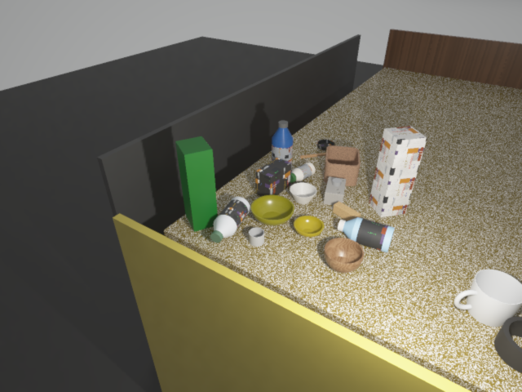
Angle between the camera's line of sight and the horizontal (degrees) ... 35
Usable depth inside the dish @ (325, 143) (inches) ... 0.5
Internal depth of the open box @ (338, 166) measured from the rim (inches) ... 2.7
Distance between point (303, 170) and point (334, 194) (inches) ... 6.2
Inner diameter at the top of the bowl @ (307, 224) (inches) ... 2.8
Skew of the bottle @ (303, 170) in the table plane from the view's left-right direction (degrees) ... 42
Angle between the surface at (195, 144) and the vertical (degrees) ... 90
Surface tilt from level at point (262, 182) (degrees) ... 90
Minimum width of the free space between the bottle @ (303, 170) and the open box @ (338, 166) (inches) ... 1.2
